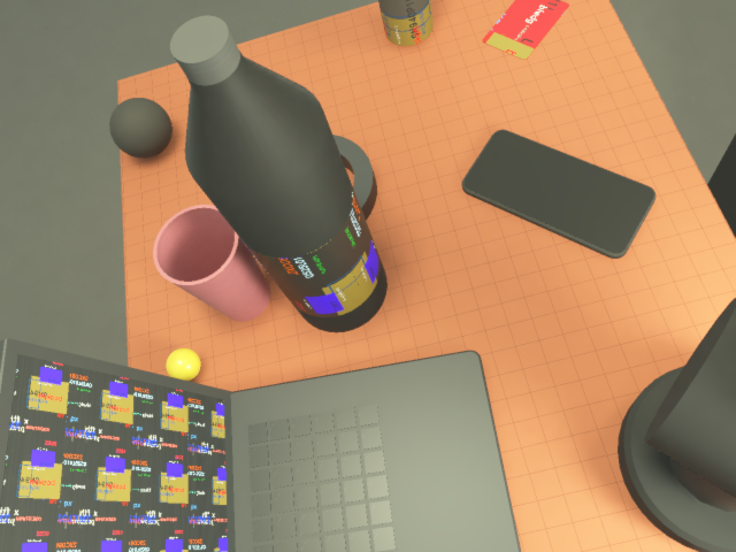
depth reading for the card at pixel 524,25 = 673 mm
the ball at pixel 140,128 to the surface at 321,415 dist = 345 mm
distance camera to the bottle at pixel 278,178 = 357 mm
distance camera to the ball at pixel 140,128 = 643 mm
distance camera to the surface at 246,484 = 518 mm
the surface at 1,23 minus the surface at 321,415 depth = 1777 mm
